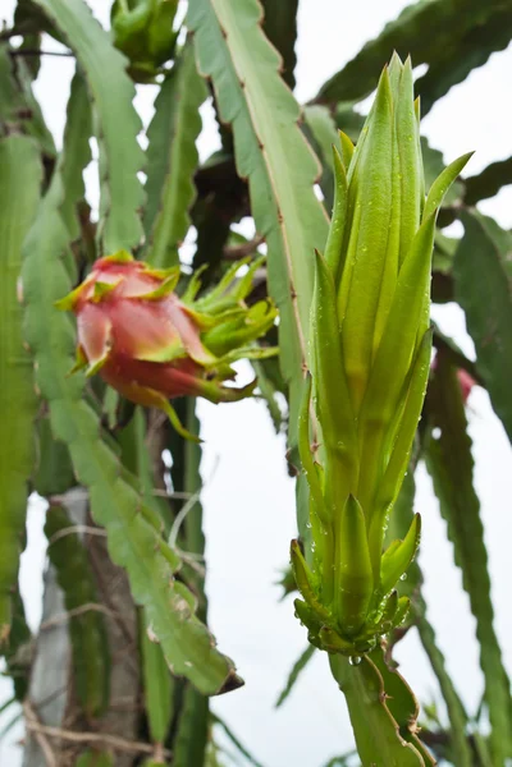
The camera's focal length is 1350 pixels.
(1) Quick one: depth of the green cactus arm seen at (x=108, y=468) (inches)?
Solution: 40.0 inches
